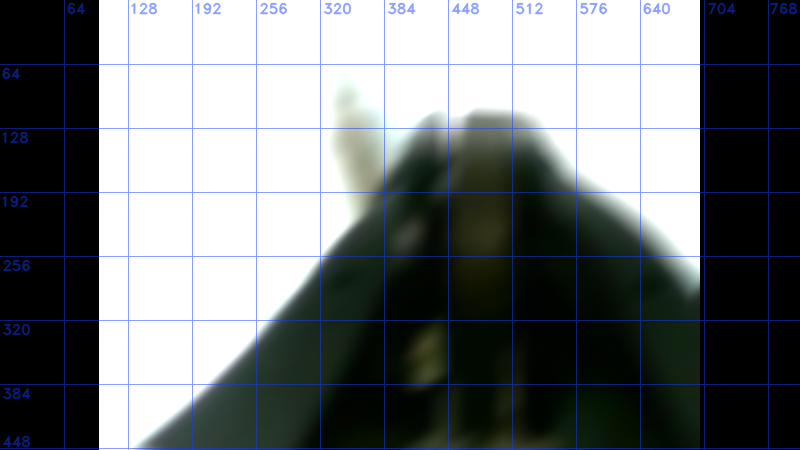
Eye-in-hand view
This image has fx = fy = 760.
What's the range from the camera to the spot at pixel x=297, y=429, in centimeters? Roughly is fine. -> 7 centimeters
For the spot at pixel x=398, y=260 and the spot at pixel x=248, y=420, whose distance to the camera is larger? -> the spot at pixel x=398, y=260
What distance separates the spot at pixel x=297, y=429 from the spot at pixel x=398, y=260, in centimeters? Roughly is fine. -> 3 centimeters
